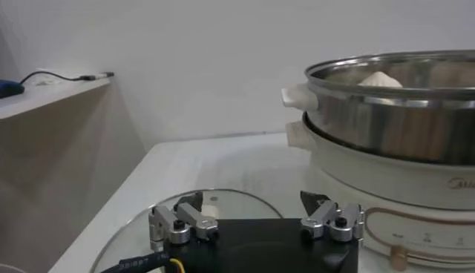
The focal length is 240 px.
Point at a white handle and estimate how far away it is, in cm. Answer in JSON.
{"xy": [299, 99], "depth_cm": 32.5}
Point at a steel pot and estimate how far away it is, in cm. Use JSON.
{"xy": [410, 122], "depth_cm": 22.8}
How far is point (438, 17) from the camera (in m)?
0.58
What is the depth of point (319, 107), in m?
0.32
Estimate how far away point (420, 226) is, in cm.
26.1
